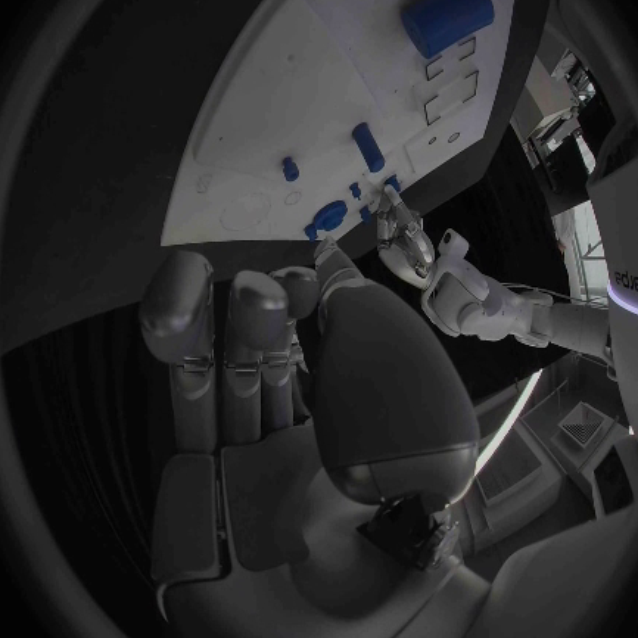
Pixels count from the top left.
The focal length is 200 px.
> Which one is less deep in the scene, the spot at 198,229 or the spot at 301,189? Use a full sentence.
Looking at the spot at 198,229 and the spot at 301,189, the camera sits closer to the spot at 198,229.
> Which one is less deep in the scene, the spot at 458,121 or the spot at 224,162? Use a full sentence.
Looking at the spot at 458,121 and the spot at 224,162, the camera sits closer to the spot at 224,162.
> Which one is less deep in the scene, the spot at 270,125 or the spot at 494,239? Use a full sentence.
Looking at the spot at 270,125 and the spot at 494,239, the camera sits closer to the spot at 270,125.
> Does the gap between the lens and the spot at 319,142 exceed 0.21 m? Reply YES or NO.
NO.
